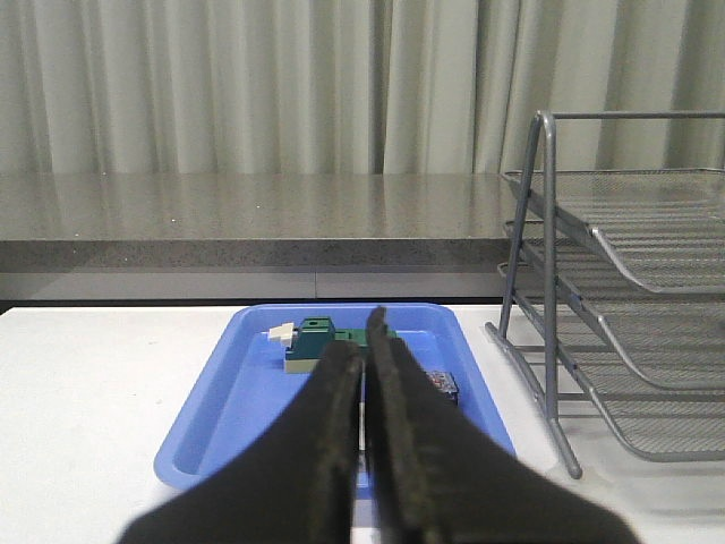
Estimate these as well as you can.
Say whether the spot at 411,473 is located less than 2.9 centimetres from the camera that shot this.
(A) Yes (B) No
(B)
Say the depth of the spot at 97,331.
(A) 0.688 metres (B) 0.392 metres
(A)
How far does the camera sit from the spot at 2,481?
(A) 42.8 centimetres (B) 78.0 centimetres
(A)
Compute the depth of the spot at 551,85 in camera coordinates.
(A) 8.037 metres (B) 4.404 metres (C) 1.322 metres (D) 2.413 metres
(C)
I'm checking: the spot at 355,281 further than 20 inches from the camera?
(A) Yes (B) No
(A)
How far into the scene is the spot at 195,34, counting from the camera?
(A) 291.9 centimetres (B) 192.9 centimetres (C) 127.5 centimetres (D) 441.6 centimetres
(C)
